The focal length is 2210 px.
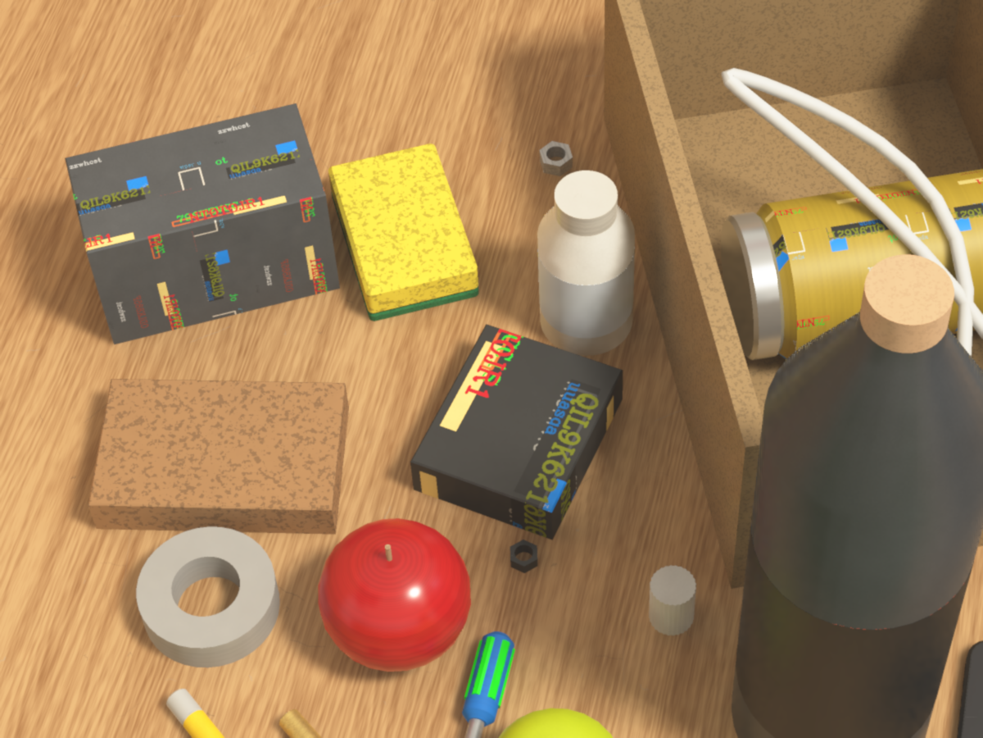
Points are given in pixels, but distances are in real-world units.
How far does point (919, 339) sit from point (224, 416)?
432 mm

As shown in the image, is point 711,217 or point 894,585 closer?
point 894,585

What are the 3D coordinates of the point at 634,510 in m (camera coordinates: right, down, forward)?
(0.069, 0.068, 1.062)

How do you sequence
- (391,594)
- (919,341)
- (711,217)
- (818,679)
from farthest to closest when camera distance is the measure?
(711,217) → (391,594) → (818,679) → (919,341)

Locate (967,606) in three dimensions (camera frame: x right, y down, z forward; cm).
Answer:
(22.1, 11.0, 102.5)

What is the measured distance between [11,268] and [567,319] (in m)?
0.300

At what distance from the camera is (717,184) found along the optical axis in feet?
3.855

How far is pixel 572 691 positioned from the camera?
1007 mm

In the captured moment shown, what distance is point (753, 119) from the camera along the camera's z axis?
1201mm

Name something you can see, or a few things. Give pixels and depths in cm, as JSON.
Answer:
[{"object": "nut", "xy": [555, 165], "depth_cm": 118.0}]

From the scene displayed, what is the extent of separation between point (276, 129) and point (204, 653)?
0.271m

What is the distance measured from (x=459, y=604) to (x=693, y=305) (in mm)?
174

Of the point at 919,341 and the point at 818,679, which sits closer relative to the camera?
the point at 919,341

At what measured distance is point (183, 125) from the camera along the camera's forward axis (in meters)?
1.218

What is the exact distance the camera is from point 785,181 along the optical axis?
3.853 ft

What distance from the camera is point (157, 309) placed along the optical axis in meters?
1.118

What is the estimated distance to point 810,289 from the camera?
104.9 cm

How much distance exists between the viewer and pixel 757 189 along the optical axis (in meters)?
1.172
